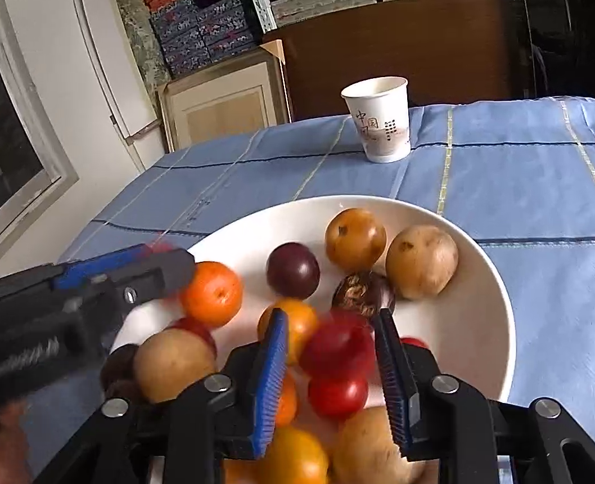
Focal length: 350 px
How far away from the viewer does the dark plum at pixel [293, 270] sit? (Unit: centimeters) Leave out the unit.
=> 22.5
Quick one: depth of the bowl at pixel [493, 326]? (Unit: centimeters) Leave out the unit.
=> 15.0
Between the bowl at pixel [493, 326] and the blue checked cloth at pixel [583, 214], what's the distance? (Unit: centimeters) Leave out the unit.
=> 16.0
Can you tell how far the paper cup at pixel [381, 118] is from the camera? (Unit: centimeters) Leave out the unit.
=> 33.3
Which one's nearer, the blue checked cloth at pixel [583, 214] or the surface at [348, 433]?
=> surface at [348, 433]
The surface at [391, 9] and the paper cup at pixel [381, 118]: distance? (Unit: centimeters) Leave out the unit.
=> 86.9
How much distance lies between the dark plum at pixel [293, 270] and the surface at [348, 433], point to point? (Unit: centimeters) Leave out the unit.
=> 11.7
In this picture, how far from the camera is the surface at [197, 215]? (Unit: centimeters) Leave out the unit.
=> 41.3
